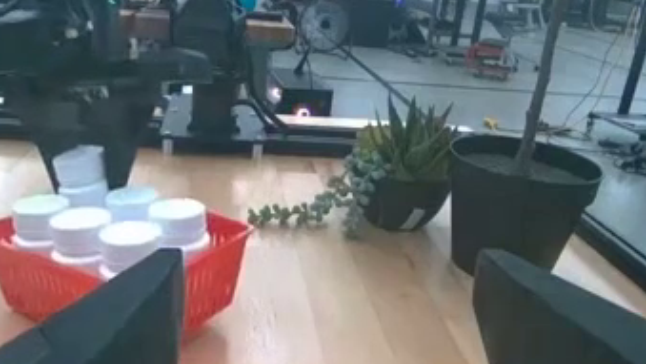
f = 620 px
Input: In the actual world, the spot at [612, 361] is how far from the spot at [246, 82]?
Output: As the crow flies, the spot at [612, 361] to the spot at [246, 82] is 68.4 centimeters.
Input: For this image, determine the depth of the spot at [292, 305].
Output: The distance from the camera to the spot at [292, 305] comes out to 43.9 centimeters.
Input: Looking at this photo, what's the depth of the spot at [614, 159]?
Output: The camera depth at the spot at [614, 159] is 374.3 centimeters.
